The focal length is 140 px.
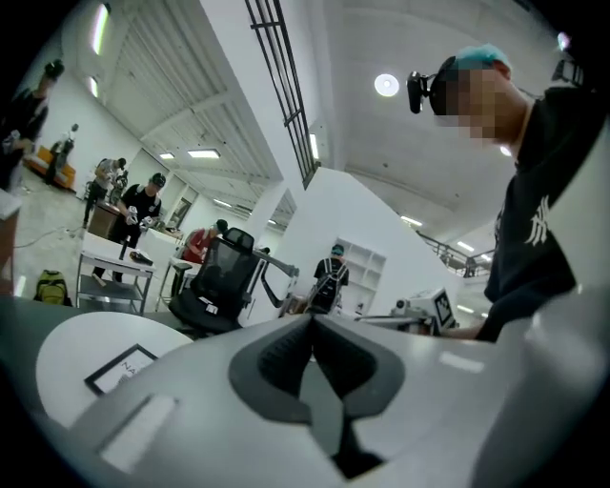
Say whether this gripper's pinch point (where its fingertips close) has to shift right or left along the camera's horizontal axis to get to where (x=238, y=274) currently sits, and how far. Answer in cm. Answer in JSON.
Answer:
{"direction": "left", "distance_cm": 73.2}

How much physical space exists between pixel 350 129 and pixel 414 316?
581.4 centimetres

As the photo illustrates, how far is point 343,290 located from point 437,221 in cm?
669.1

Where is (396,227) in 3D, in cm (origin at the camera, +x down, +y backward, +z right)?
(-33.2, -273.7, 182.8)

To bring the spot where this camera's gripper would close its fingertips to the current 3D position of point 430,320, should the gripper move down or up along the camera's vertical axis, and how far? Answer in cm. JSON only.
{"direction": "down", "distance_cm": 7.9}

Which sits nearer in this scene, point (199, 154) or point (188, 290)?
point (188, 290)

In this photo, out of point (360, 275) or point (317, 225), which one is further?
point (317, 225)

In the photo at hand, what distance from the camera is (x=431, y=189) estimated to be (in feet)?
14.756

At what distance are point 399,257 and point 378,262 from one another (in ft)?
1.547

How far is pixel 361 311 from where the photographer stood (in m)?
2.327

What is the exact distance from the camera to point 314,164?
3.612 meters

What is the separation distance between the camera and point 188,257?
179.5 cm

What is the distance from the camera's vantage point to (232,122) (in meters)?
1.674

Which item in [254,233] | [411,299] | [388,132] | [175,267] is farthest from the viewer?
[388,132]

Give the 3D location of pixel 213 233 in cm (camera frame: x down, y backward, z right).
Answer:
(-15.0, -190.0, -142.8)

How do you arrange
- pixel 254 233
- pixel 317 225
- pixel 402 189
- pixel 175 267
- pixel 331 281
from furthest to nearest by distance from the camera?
pixel 402 189 > pixel 317 225 > pixel 254 233 > pixel 331 281 > pixel 175 267

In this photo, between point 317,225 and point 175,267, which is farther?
point 317,225

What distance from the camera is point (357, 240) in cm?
271.8

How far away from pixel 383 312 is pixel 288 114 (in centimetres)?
379.5

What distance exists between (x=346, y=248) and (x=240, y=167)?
298.8cm

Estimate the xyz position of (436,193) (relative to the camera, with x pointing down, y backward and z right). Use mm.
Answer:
(-1981, -4519, 5080)

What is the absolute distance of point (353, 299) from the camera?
7.870 ft

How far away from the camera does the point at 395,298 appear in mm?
2305

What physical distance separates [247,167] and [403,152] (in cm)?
491.1

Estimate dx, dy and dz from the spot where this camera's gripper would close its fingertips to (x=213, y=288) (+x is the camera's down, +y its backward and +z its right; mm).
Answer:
(387, -1108, -935)

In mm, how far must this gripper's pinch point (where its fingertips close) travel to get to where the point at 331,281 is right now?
1634

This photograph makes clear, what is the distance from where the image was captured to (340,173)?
3355 millimetres
